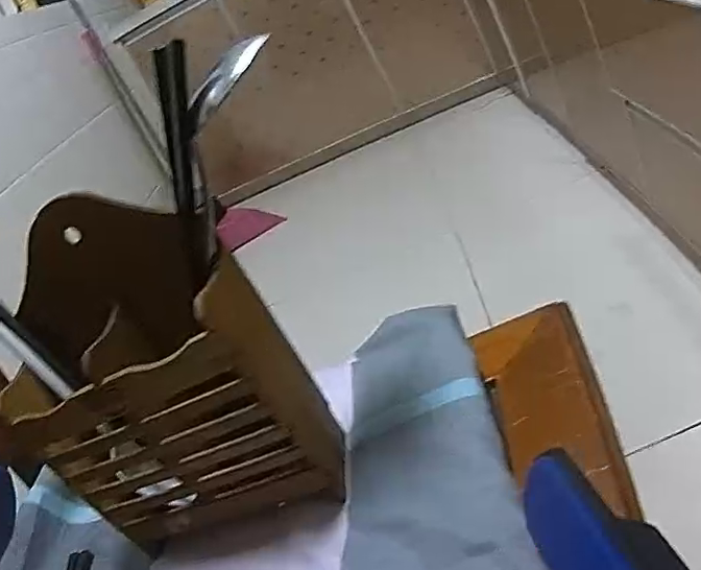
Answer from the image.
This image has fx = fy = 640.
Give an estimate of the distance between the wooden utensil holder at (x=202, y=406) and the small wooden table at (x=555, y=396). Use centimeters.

Straight line: 18.5 cm.

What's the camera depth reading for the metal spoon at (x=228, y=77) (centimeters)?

The depth is 29.5 cm.

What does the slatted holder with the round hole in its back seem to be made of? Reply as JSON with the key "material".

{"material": "wood"}

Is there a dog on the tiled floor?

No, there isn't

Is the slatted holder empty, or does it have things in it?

It has things in it

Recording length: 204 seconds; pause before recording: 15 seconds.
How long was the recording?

The recording was 204 seconds long.

